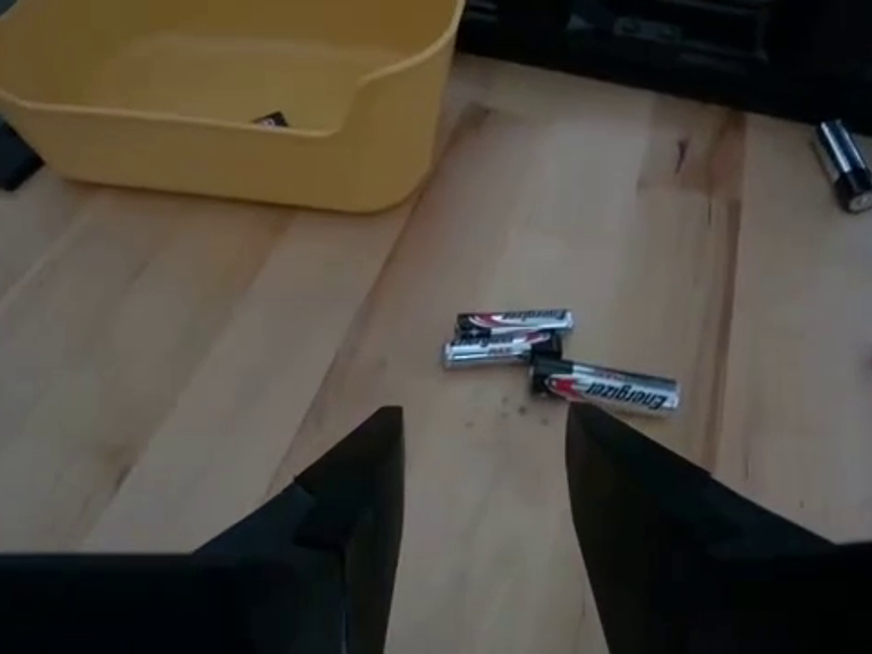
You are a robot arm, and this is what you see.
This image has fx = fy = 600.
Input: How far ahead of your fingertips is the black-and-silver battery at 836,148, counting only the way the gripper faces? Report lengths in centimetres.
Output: 19.0 centimetres
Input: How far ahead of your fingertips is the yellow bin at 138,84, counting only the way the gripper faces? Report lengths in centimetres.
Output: 24.2 centimetres
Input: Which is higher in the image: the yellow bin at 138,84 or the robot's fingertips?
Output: the yellow bin at 138,84
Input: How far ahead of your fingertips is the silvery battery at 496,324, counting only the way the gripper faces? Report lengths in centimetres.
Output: 11.2 centimetres
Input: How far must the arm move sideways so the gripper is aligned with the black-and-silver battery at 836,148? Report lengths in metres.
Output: right by 0.184 metres
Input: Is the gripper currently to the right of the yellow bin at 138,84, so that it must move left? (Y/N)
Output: Y
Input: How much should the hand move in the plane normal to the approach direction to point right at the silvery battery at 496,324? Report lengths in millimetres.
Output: right by 19 millimetres, down by 21 millimetres
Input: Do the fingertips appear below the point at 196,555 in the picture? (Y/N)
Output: N
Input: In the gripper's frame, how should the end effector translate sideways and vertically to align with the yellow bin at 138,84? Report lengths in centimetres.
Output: left by 15.7 centimetres, up by 6.7 centimetres
